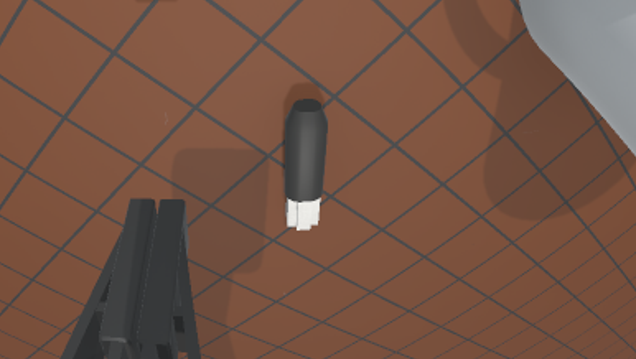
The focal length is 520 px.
The point at (509, 37) is at a depth of 6.5 in.
Of the point at (516, 345) and the plug located at (305, 162), the more remote from the camera is the point at (516, 345).
Along the depth axis, the point at (572, 249) lies beyond the point at (238, 111) by 3.6 in.
From where the picture was taken, the point at (264, 10) is about 5.7 in away.
The point at (361, 73) sits 6.5 in from the camera.
From the plug located at (305, 162) to the point at (361, 73) it is 1.4 in.
Measured in 3D, the distance from the point at (264, 10) to the point at (516, 345) is 11.3 in.
The point at (416, 178) is at a depth of 7.9 in.
